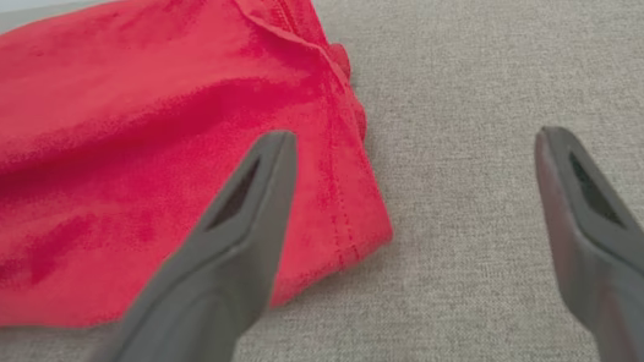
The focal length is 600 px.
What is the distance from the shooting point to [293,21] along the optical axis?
263 mm

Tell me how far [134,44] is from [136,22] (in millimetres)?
11

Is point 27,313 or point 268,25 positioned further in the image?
point 268,25

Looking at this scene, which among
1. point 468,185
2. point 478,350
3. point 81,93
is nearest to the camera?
point 478,350

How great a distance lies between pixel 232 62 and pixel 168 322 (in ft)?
0.60

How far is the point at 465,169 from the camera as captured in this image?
226 mm

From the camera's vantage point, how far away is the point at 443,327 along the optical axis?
7.21 inches

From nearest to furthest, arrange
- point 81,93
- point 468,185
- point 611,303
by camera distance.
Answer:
point 611,303 < point 468,185 < point 81,93

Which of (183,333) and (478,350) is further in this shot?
(478,350)

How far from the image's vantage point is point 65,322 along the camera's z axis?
0.716 feet

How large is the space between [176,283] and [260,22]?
18.7 centimetres

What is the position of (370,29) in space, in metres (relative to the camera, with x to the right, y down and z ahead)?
(0.027, -0.085, 0.329)

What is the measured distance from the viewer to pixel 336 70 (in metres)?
0.23

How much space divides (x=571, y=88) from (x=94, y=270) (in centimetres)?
20.0

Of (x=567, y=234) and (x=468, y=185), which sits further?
(x=468, y=185)

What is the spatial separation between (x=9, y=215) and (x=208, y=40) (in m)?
0.10

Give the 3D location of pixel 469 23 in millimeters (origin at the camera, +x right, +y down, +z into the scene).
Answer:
(79, -86, 309)

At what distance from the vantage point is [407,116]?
259mm

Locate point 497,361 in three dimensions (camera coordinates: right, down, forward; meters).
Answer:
(0.051, 0.053, 0.171)

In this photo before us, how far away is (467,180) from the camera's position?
0.22 m

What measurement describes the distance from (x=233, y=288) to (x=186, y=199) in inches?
5.63

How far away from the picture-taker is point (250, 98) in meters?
0.24

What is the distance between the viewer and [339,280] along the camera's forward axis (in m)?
0.20
